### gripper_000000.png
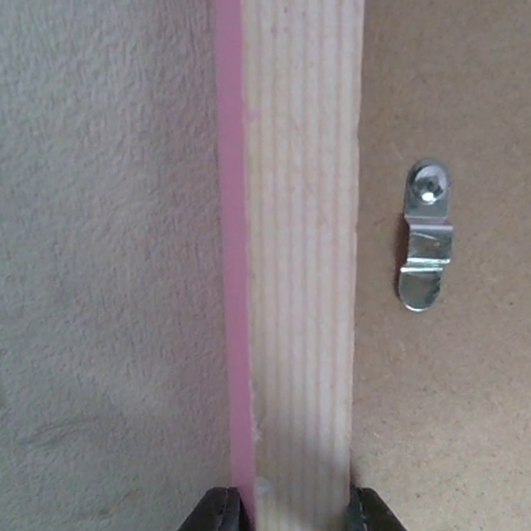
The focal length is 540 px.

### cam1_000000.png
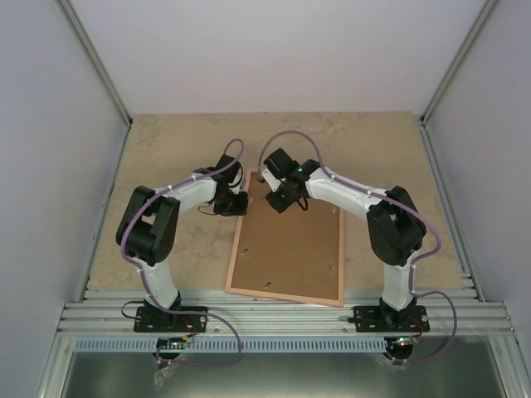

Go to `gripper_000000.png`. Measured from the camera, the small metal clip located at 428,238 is 87 mm away.
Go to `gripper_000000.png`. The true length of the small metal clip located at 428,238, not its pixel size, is 24 mm.
